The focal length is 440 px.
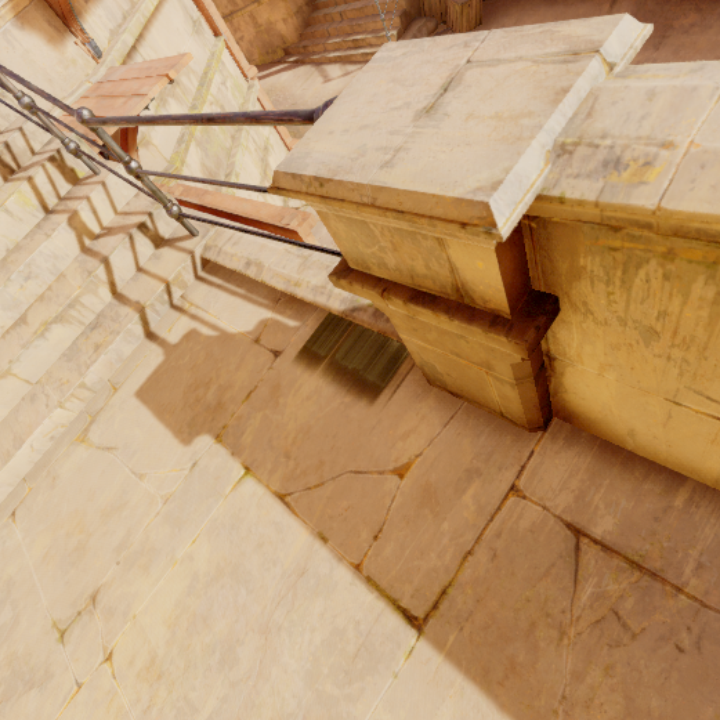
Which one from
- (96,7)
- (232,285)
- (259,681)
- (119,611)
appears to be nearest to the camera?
(259,681)

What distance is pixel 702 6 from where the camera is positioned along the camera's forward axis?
7.98 metres

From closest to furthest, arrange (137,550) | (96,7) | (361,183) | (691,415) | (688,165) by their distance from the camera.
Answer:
(688,165) < (361,183) < (691,415) < (137,550) < (96,7)

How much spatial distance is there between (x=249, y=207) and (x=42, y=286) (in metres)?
1.73

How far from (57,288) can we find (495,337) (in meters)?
3.49

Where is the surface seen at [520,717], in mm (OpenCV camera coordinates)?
(463, 1039, 1280)

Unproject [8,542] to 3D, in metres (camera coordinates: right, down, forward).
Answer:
(-2.12, 1.10, 2.59)

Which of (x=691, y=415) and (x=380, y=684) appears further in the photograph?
(x=380, y=684)

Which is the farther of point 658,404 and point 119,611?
point 119,611

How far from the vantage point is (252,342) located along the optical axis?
2.62m

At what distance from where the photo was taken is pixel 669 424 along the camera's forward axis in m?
1.24

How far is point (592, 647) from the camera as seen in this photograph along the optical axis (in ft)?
4.27

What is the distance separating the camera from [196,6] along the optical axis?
837 cm

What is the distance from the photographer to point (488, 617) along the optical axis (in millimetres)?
1439

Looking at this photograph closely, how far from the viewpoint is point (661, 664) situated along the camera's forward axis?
1227mm

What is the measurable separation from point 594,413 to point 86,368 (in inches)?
119

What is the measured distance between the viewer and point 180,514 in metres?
2.17

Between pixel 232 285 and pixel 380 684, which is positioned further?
pixel 232 285

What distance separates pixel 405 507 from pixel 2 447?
112 inches

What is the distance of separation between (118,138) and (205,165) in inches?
56.3

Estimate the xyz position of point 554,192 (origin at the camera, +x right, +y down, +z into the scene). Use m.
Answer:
(0.34, -0.29, 0.78)

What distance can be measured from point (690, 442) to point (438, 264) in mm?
878

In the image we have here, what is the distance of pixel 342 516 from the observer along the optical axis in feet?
5.98
